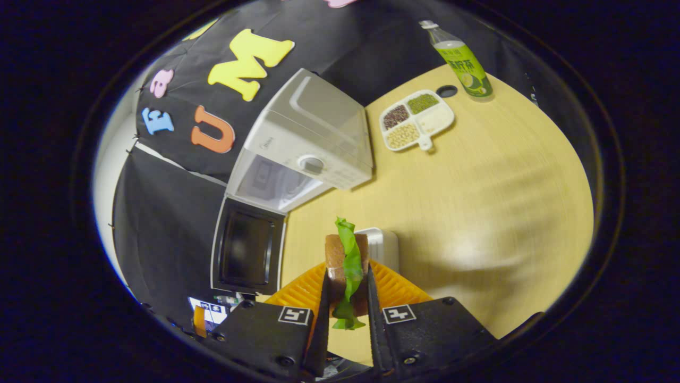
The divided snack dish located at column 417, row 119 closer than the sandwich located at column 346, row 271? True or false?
False.
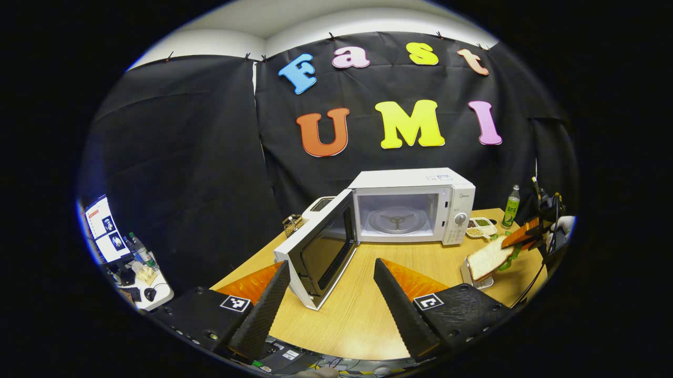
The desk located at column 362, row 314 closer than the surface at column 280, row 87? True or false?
True.
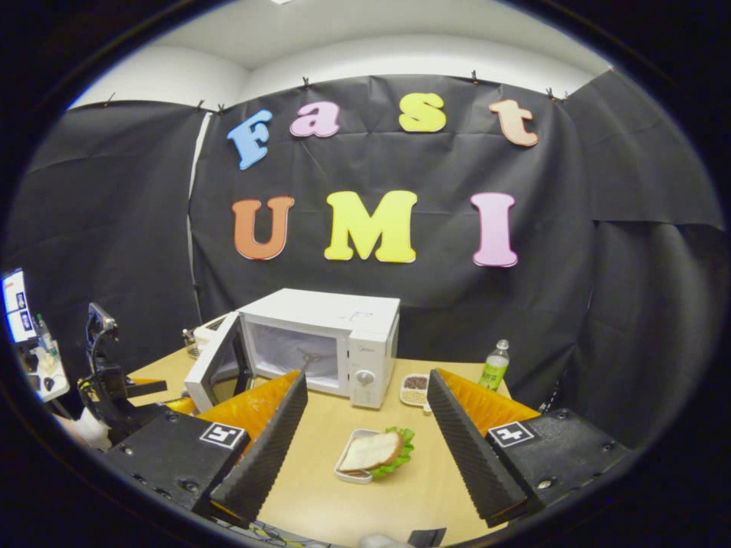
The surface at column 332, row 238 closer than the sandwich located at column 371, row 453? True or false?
False.
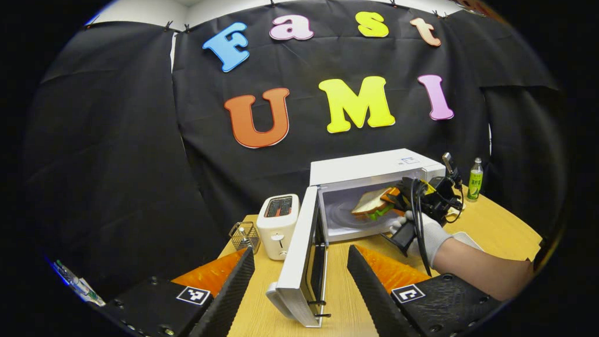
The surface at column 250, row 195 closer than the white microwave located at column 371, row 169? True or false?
False.
